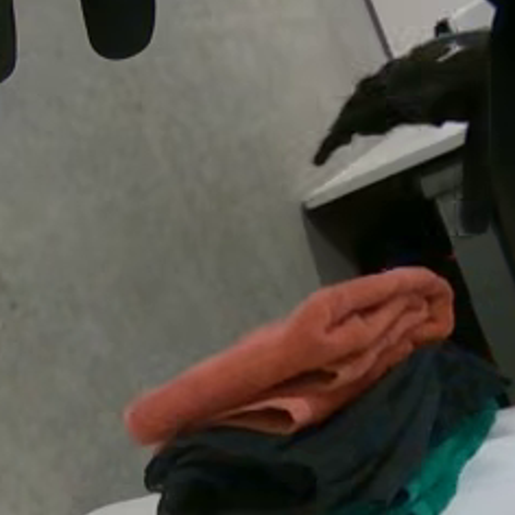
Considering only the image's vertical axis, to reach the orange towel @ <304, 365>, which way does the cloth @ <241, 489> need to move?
up
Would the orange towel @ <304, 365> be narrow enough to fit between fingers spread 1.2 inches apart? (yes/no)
no
